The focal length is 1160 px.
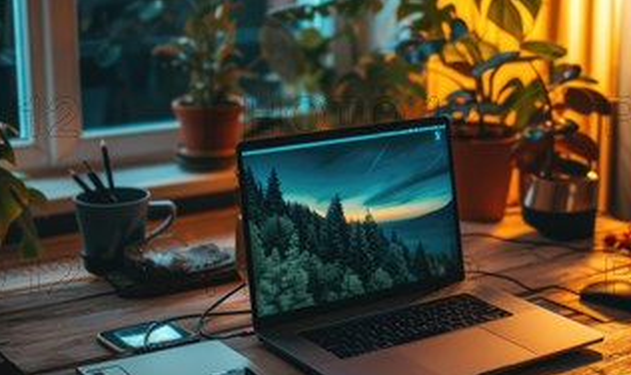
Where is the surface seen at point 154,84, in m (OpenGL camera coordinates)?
(-0.37, 0.24, -2.69)

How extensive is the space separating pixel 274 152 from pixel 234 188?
94 centimetres

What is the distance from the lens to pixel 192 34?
8.32 feet

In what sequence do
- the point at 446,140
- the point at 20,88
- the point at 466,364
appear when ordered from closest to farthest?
the point at 466,364 < the point at 446,140 < the point at 20,88

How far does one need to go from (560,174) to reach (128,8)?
104 cm

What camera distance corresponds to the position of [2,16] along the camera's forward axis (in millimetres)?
2440

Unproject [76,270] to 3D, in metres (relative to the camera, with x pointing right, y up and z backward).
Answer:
(-0.41, -0.14, -2.05)

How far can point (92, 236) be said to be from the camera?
193cm

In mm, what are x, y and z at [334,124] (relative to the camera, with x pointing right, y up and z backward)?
(42, 139, -2569)

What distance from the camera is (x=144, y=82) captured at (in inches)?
105

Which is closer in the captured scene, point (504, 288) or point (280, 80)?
point (504, 288)

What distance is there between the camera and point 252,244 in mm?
1593

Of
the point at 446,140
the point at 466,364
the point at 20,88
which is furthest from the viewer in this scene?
the point at 20,88

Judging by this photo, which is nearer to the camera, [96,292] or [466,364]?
[466,364]

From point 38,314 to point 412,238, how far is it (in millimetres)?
565

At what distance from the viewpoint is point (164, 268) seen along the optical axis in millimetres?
1868

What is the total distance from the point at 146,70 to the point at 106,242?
805mm

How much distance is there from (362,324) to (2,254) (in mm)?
918

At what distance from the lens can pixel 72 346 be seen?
1.63 metres

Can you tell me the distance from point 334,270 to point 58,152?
1042 millimetres

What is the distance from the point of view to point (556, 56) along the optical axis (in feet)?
7.79

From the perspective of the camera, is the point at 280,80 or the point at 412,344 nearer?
the point at 412,344

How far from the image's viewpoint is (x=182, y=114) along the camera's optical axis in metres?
2.55
